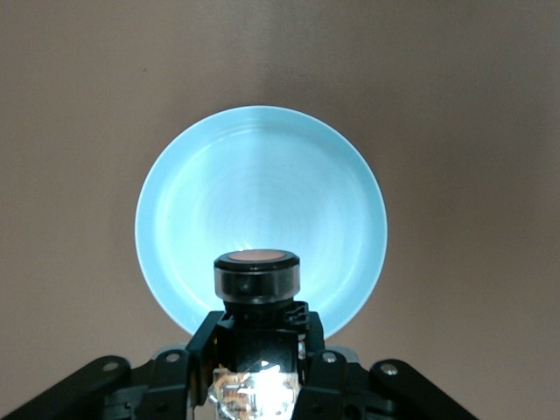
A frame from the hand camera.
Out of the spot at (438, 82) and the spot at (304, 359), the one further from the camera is the spot at (438, 82).
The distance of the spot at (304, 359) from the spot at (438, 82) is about 23 centimeters.
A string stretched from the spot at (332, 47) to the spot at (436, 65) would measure 8 centimeters.
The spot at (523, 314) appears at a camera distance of 28 centimeters.
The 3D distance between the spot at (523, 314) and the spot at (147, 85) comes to 35 centimeters.
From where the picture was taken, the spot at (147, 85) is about 26 centimeters away.
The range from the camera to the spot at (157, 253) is 26 centimeters.
